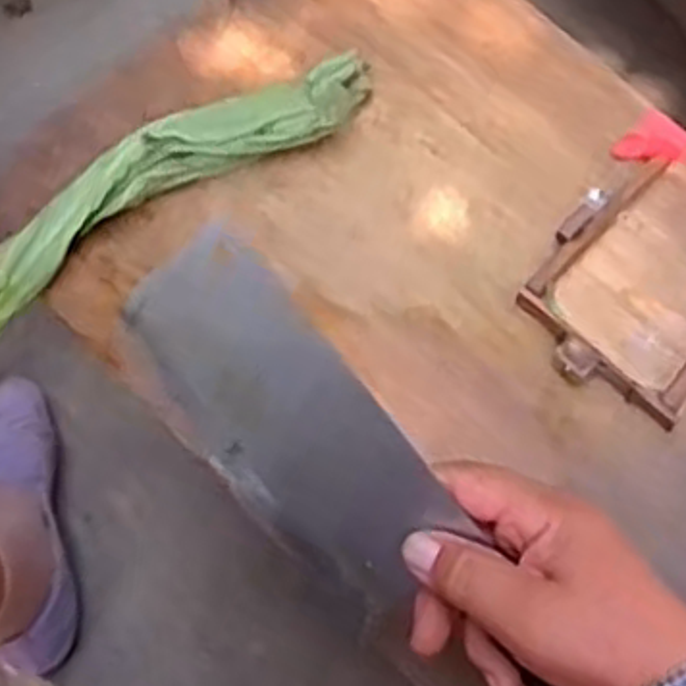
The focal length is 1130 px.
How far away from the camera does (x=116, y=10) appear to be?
3.759 ft

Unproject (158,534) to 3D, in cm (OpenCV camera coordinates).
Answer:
(-16.6, 17.4, 104.0)

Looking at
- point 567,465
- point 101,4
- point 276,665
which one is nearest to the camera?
point 567,465

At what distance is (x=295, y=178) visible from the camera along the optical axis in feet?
2.208

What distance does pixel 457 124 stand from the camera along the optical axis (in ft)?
2.190

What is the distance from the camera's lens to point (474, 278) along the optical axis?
642 millimetres

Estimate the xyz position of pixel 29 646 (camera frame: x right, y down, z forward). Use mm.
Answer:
(-257, 250, 955)

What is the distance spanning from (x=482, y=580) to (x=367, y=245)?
25.5cm

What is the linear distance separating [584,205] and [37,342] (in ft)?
2.113

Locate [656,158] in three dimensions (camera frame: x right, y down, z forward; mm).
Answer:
(184, -108, 647)

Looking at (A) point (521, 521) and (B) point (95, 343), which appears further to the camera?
(B) point (95, 343)

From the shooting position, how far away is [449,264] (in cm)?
64.5

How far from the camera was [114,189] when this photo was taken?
65.2 centimetres

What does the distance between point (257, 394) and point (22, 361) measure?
674mm

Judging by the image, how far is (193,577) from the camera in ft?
3.330

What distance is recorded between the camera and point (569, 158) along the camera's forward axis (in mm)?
655

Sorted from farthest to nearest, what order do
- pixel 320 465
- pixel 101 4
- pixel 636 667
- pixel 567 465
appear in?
pixel 101 4 > pixel 567 465 > pixel 320 465 > pixel 636 667

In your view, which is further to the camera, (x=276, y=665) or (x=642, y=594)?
(x=276, y=665)

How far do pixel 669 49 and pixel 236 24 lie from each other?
60.5cm

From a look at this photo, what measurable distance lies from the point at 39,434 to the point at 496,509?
644mm

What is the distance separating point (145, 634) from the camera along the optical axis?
0.990 m

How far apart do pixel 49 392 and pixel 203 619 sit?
266 mm

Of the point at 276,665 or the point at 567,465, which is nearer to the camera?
the point at 567,465
